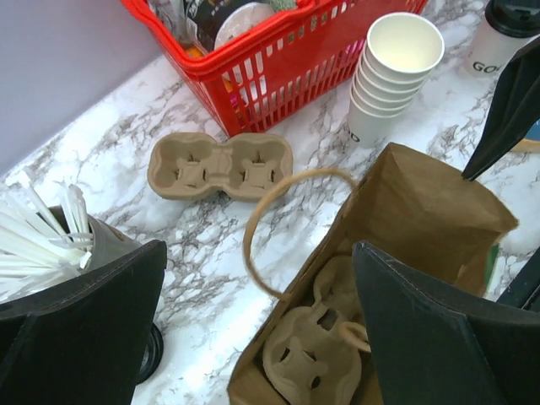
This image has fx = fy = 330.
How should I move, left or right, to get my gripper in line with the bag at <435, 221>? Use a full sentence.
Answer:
To bring the tool in line with the bag at <435, 221>, nudge it right.
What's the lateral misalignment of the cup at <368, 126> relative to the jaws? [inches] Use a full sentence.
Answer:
Measured sideways from the fingers, the position of the cup at <368, 126> is 5.8 in to the right.
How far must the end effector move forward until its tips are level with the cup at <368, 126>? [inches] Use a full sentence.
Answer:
For the fingertips to be even with the cup at <368, 126>, the arm must advance 12.4 in.
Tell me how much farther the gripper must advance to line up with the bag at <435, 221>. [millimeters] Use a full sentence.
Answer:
The remaining forward travel before the fingers are even with the bag at <435, 221> is 88 mm.
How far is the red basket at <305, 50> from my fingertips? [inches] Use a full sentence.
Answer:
From the end effector fingertips to the red basket at <305, 50> it is 14.1 in.
